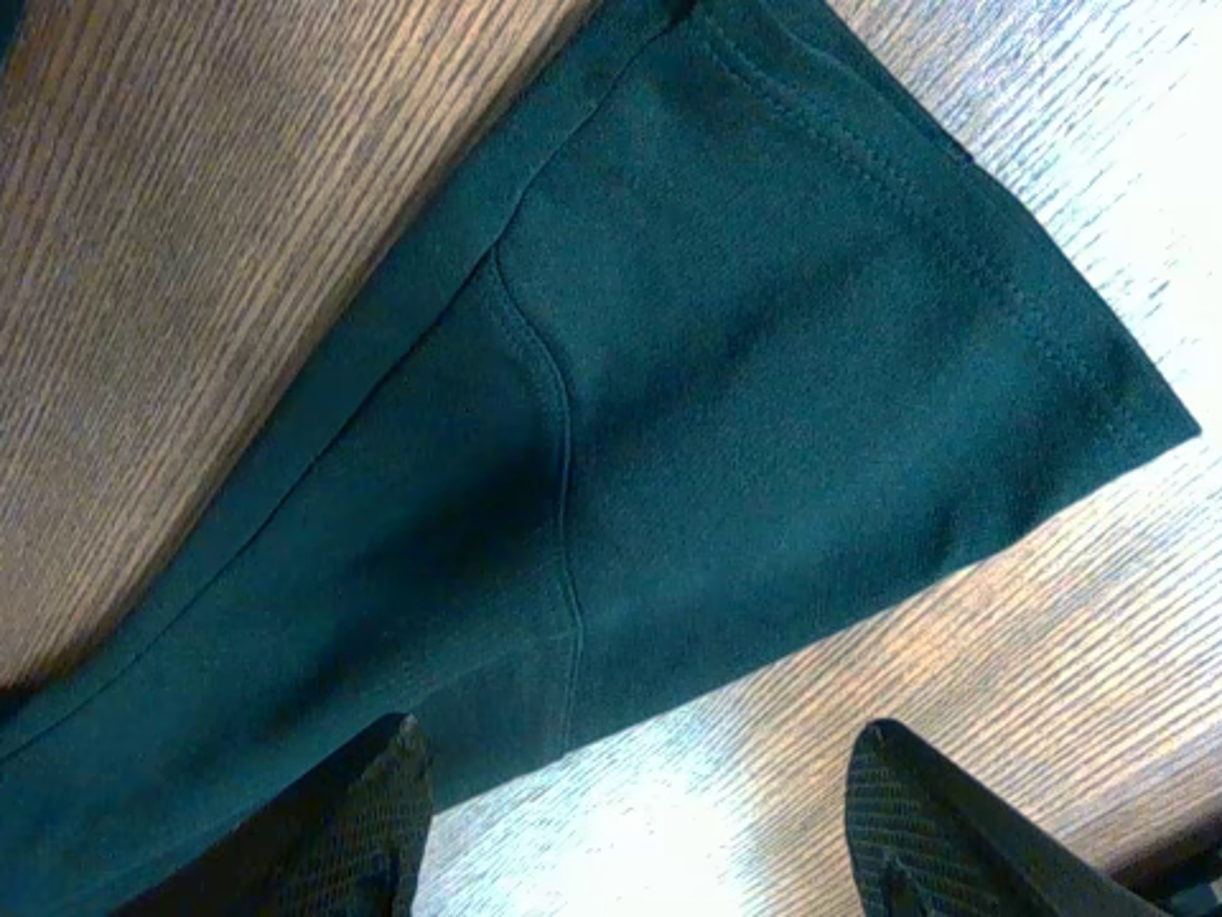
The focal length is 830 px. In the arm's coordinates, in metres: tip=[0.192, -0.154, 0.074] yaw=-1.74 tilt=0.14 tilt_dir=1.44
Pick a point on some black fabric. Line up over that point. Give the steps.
Black fabric: at (726, 370)
Where the gripper would land: (696, 455)
Gap right in the picture ~ 0.005 m
Gap up in the picture ~ 0.018 m
Picture right, in the arm's axes = (cos(yaw), sin(yaw)) = (cos(-1.74), sin(-1.74)) = (-0.168, -0.986)
Picture up, in the arm's axes = (-sin(yaw), cos(yaw)) = (0.986, -0.168)
Move = gap right * picture right + gap up * picture up = 0.005 * (-0.168, -0.986) + 0.018 * (0.986, -0.168) = (0.017, -0.008) m
Goal = tip + move = (0.192, -0.154) + (0.017, -0.008) = (0.209, -0.162) m
Distance to move = sqrt(0.017**2 + (-0.008)**2) = 0.019 m
Lined up before the move (within 0.02 m)? 0.019 < 0.02, so yes
